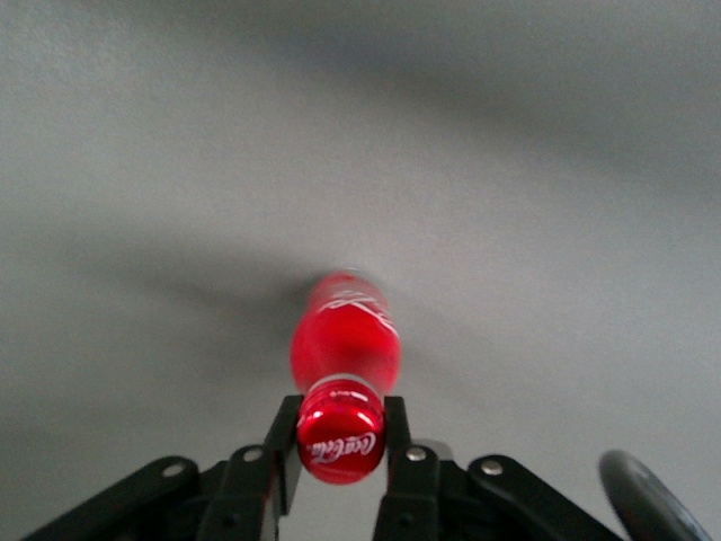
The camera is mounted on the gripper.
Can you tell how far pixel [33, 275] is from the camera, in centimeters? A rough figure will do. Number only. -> 26
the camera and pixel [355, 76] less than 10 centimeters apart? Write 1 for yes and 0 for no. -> 0
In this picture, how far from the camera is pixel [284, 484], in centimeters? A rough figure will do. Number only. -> 12
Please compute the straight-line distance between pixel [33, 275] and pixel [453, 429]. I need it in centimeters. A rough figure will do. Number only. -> 28
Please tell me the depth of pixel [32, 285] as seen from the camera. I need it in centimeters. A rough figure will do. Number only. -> 26
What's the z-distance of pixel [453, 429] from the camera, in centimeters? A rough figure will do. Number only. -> 29
